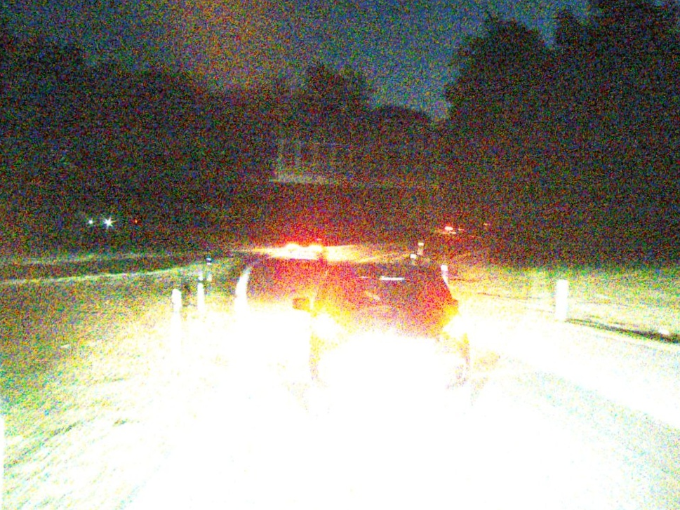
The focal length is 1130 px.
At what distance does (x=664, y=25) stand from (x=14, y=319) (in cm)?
4000

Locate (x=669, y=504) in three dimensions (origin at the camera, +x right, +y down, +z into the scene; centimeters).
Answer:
(209, 151, 700)

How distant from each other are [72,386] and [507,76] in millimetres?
49287

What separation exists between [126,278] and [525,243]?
64.3 ft

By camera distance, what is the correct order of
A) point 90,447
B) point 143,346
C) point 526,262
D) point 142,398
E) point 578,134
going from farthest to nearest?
point 526,262 > point 578,134 > point 143,346 > point 142,398 > point 90,447

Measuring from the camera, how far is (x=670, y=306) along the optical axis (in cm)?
3220

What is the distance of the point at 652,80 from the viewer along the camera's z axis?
161 feet

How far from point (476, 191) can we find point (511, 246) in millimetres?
4598

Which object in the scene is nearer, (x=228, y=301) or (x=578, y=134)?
(x=228, y=301)

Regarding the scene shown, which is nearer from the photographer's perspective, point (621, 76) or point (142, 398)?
point (142, 398)

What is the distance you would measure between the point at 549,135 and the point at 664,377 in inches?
1494

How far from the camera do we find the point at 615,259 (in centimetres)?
4842

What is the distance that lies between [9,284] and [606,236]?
25667mm

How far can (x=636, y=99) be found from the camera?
45690 millimetres

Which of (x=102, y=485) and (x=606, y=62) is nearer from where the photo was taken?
(x=102, y=485)

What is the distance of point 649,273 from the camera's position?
148 feet

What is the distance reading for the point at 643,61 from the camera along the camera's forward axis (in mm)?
46856

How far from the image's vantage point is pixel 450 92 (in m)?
72.0

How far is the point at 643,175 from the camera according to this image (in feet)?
151

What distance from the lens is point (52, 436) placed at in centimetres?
1029

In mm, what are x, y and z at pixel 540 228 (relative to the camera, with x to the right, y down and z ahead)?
(9101, -1173, 50899)

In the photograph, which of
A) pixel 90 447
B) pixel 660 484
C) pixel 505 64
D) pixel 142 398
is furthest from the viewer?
pixel 505 64

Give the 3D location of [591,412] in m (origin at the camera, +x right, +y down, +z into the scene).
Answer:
(2.53, 1.52, 11.20)
